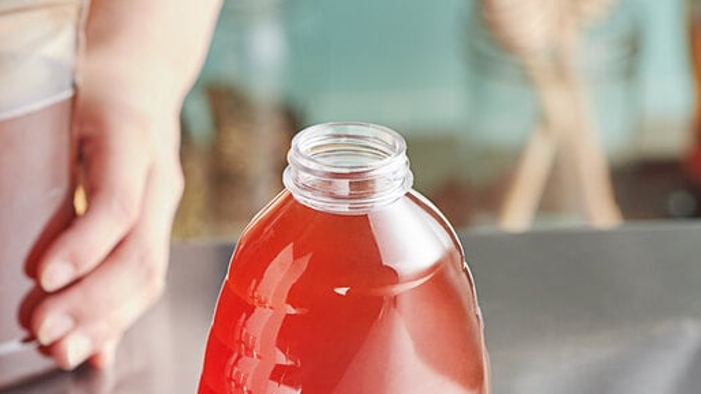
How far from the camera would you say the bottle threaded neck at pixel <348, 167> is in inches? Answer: 28.8 in
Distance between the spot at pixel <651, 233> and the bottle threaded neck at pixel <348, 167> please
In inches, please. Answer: 14.0 in
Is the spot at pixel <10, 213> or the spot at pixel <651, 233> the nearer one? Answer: the spot at pixel <10, 213>
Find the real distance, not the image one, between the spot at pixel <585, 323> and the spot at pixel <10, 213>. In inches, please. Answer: 9.2 in
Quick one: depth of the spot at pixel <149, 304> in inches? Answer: 39.8 in
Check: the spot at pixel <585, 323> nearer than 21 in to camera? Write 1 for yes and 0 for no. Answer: 0
